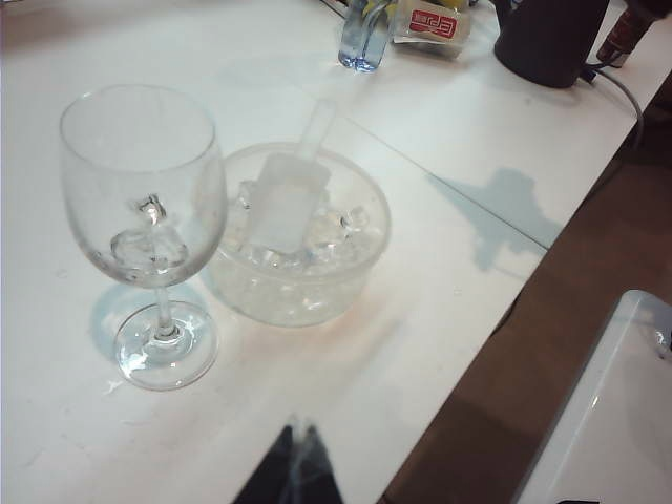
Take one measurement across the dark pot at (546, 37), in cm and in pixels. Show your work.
True span ≈ 15.0 cm
Opposite edges: (495, 44), (592, 44)
Apparent span = 592 − 495 = 97 px
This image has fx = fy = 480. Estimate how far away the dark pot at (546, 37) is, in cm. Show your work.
Depth = focal length × true span ÷ apparent span = 480 × 15.0 ÷ 97 = 74.2 cm
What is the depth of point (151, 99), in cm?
23.4
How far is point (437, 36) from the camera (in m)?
0.727
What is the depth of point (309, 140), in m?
0.548
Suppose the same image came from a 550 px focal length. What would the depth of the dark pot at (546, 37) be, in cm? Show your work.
Depth = focal length × true span ÷ apparent span = 550 × 15.0 ÷ 97 = 85.1 cm
